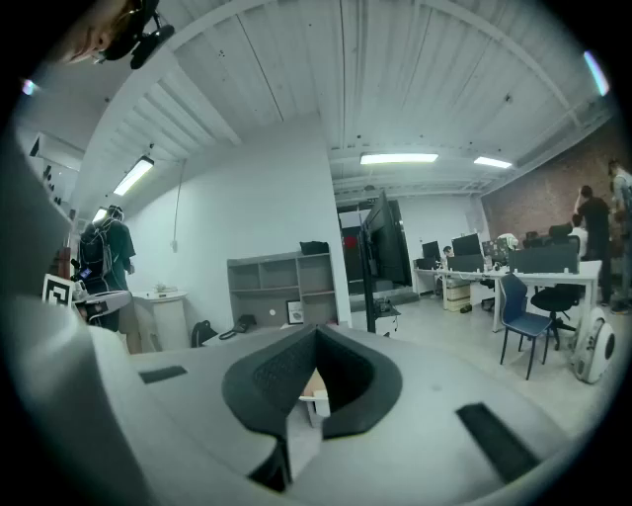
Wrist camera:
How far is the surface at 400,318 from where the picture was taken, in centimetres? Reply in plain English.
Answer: In this image, the depth of the surface at 400,318 is roughly 241.7 cm.
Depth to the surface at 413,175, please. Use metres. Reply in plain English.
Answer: Looking through the camera, the surface at 413,175 is about 2.576 m away.
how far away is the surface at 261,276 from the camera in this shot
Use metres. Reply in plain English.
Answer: From the viewpoint of this photo, the surface at 261,276 is 1.115 m away.
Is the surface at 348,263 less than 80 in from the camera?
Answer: No
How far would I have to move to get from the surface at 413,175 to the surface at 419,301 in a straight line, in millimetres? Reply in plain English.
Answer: As the crow flies, the surface at 413,175 to the surface at 419,301 is 2915 mm.
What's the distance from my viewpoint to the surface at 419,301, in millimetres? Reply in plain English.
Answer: From the viewpoint of this photo, the surface at 419,301 is 3072 mm away.
